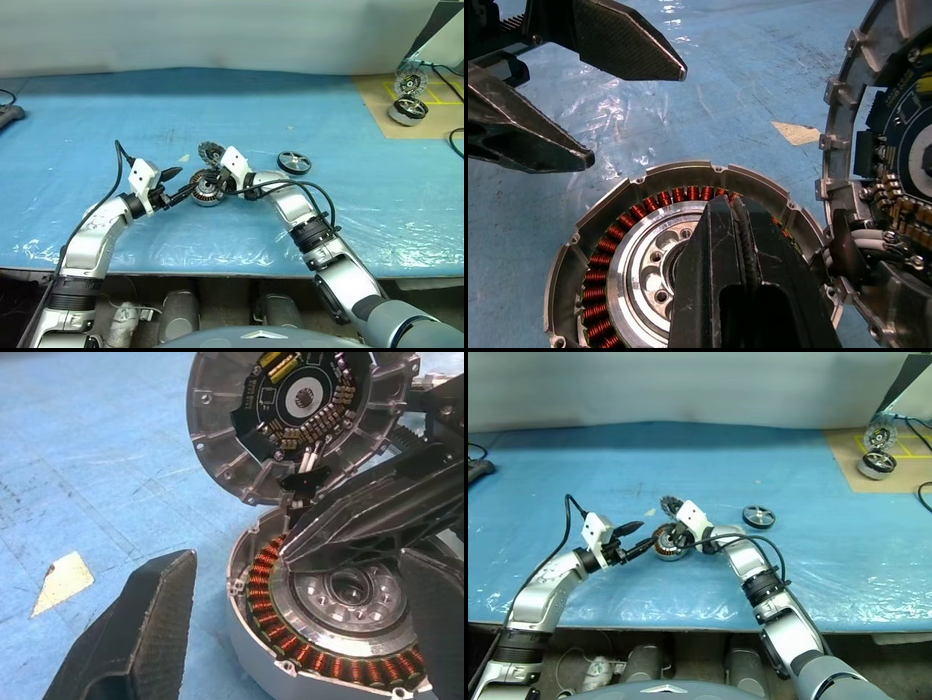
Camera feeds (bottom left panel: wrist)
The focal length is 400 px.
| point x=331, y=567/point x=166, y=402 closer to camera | Point x=331, y=567. |
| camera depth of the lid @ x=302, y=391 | 5.8 inches. |
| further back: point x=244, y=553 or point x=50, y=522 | Point x=50, y=522. |
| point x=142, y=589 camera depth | 3.1 inches. |
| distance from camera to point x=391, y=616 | 5.3 inches. |
